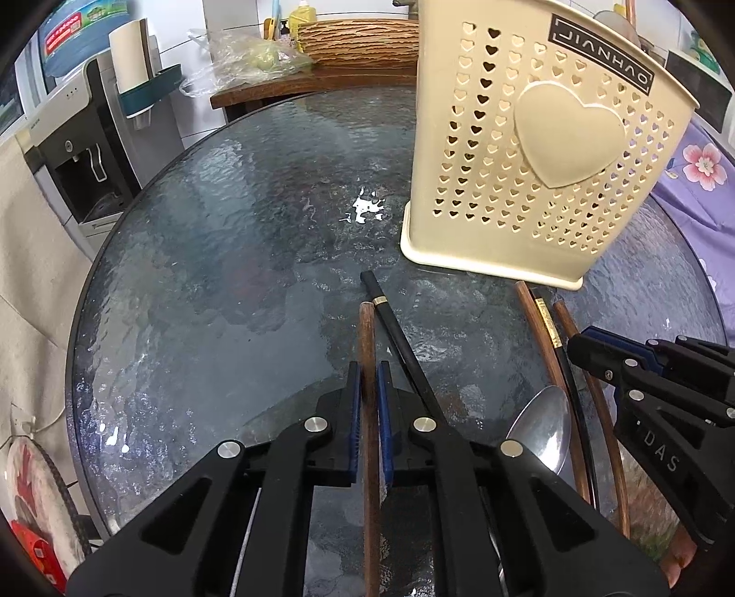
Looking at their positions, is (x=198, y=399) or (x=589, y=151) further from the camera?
(x=198, y=399)

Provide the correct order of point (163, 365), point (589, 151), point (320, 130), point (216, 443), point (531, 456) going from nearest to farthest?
point (531, 456)
point (589, 151)
point (216, 443)
point (163, 365)
point (320, 130)

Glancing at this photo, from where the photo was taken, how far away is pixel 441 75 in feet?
0.256

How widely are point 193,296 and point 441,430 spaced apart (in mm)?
162

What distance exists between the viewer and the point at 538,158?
0.095 meters

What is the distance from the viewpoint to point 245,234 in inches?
7.37

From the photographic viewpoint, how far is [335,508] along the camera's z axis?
0.315ft

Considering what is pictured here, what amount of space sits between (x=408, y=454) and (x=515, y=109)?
0.126 m

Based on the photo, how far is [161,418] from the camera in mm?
113

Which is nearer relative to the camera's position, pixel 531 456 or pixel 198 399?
pixel 531 456

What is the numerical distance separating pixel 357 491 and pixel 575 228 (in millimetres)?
170

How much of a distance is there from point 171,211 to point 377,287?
0.210 m

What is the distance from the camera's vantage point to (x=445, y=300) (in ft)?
0.509

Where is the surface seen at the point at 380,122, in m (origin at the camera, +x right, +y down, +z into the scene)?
(0.016, -0.215, 0.303)

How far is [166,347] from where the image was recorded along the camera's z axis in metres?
0.136

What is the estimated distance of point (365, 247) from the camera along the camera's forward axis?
17.8 centimetres

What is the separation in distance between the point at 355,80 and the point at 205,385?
650mm

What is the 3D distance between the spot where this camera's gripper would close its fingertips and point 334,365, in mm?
16

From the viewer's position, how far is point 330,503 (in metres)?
0.097

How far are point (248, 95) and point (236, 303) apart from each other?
635 mm

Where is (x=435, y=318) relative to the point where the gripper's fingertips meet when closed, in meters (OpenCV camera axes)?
(0.037, -0.023, 0.018)

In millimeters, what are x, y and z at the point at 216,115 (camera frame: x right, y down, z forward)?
(-417, -500, 579)

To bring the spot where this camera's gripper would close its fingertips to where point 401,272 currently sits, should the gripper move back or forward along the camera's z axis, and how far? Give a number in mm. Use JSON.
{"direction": "forward", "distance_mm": 36}

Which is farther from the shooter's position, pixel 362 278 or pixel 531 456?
pixel 362 278

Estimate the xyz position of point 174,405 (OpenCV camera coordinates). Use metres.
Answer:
(-0.104, 0.059, 0.118)

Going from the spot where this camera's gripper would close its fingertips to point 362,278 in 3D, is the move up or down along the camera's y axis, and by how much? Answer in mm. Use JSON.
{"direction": "up", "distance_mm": 45}

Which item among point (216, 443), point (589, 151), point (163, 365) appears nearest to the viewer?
point (589, 151)
